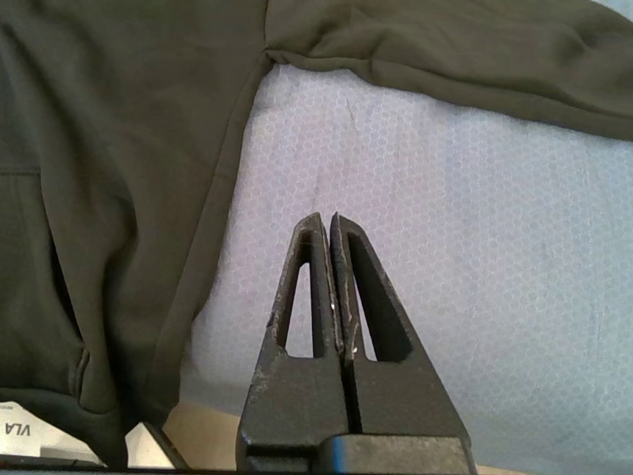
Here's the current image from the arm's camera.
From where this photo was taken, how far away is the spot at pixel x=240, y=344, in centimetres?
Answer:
25.5 cm
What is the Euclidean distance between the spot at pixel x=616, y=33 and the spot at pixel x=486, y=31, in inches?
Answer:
4.8 in
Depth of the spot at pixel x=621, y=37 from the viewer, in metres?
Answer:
0.379 m
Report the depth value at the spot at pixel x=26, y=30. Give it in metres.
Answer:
0.297 m
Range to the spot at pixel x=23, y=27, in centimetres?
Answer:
29.8 cm
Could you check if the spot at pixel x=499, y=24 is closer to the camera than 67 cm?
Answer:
yes
